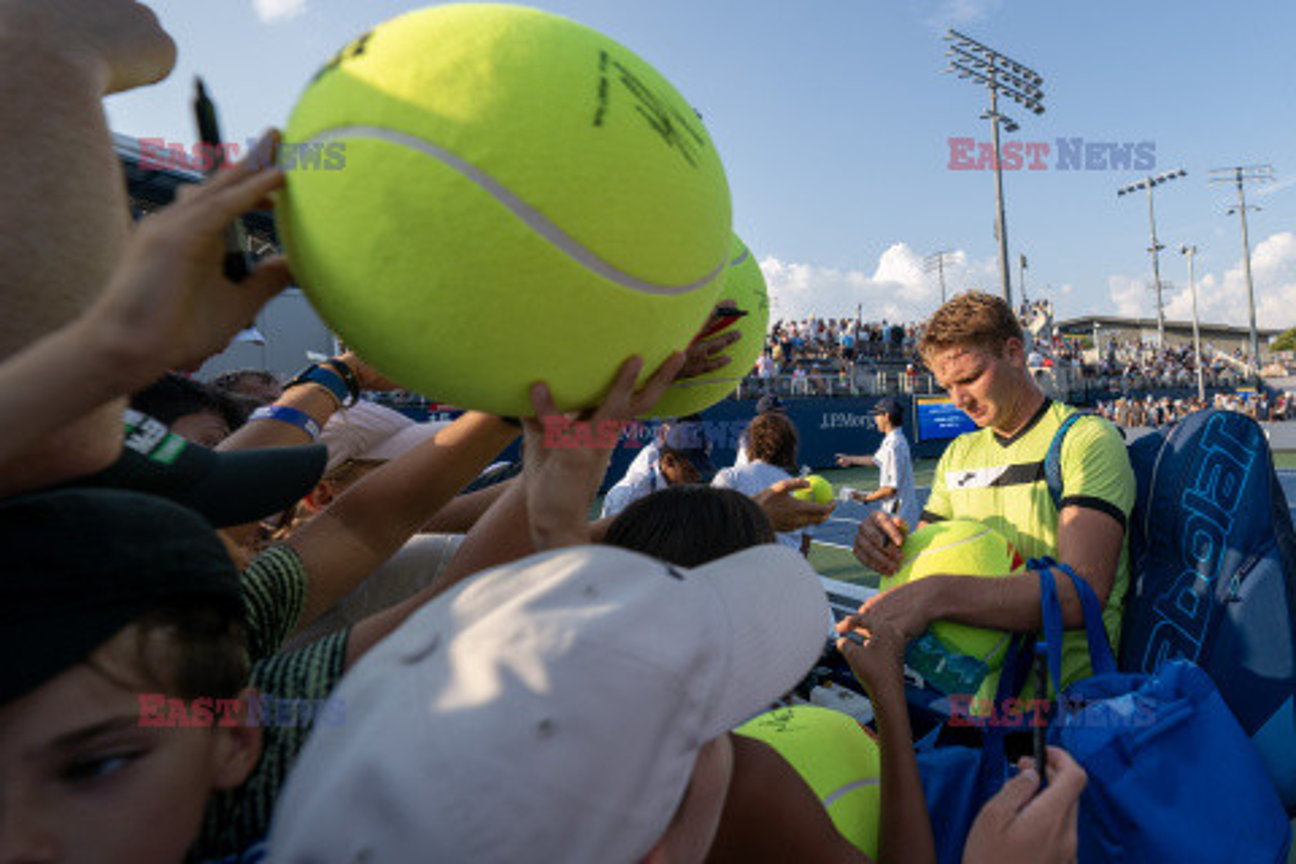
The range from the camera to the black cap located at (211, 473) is 29.4 inches.
